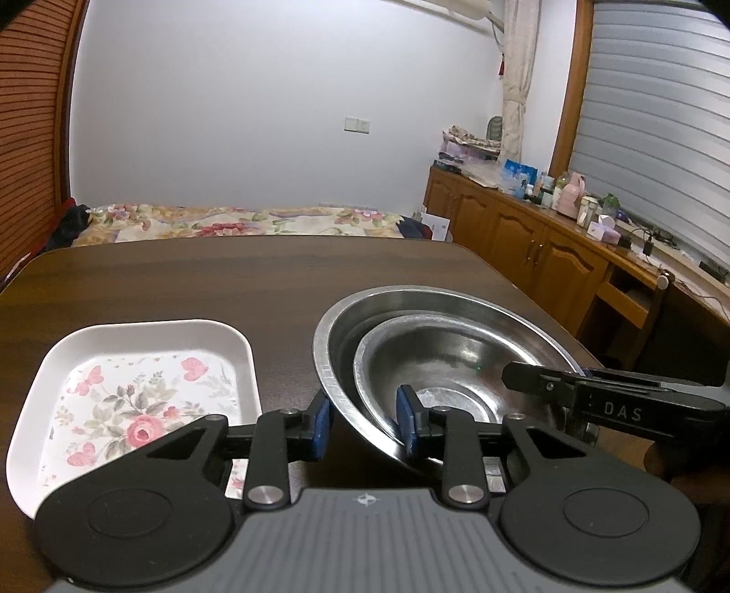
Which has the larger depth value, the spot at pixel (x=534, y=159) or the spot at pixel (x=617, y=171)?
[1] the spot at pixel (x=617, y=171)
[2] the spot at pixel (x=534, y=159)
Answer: 2
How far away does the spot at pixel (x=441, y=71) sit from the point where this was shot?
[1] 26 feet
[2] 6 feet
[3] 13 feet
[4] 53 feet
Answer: 2
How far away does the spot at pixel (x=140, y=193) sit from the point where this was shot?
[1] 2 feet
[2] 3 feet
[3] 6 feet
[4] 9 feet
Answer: 3
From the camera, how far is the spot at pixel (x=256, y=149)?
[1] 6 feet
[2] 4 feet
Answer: 1
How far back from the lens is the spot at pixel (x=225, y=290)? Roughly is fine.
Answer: 1 foot
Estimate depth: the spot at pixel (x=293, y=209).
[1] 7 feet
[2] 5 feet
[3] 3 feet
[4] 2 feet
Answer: 2
